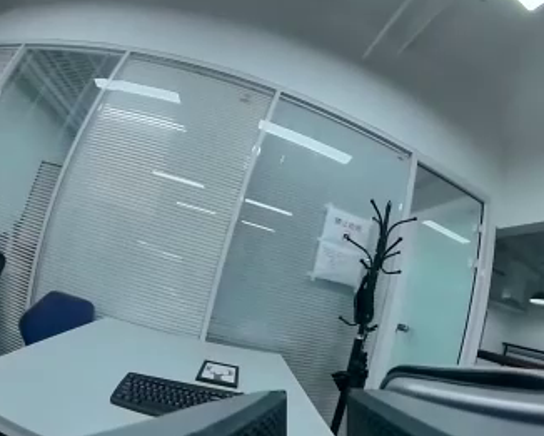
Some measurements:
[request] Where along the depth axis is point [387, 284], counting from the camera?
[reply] 1521 mm
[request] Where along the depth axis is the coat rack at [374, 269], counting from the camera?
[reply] 1207 mm
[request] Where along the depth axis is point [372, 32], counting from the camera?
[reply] 1952 mm
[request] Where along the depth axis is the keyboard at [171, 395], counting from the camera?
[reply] 586 mm
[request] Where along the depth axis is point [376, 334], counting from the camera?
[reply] 1399 mm
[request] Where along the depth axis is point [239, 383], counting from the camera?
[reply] 809 mm
